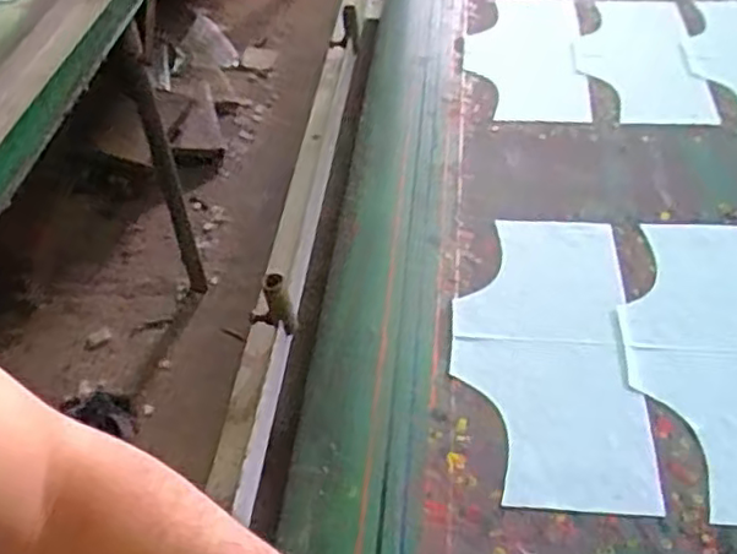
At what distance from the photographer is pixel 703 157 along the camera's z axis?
81.9cm

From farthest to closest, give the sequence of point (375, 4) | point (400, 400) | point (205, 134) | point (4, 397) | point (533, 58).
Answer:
point (205, 134), point (375, 4), point (533, 58), point (400, 400), point (4, 397)

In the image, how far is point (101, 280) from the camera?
1.933 meters

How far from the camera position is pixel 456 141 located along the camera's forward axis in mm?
860

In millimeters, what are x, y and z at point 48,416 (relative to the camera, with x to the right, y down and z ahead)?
(-168, 73, 392)

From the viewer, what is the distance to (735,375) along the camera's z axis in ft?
2.031

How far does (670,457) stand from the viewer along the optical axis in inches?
22.28

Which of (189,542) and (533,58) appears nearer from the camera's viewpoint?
(189,542)

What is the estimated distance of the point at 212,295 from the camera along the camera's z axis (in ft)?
6.208

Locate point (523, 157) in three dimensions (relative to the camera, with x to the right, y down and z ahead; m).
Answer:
(0.174, -0.134, 0.839)

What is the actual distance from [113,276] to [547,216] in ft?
4.695

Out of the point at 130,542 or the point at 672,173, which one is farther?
the point at 672,173

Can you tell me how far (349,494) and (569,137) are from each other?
521 millimetres

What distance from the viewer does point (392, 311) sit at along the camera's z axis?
69.0 centimetres

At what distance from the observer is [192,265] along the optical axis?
1.952 metres

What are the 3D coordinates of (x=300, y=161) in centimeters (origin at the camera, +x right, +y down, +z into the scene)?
(-8.5, -14.4, 93.1)

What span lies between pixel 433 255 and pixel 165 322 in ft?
4.178

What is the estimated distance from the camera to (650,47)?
0.992m

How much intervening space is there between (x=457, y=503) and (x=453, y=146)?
1.441 feet

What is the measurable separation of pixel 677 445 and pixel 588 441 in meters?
0.068

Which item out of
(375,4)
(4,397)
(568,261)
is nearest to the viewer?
(4,397)

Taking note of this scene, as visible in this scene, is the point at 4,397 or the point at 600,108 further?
the point at 600,108

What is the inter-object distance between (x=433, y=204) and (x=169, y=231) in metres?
1.288
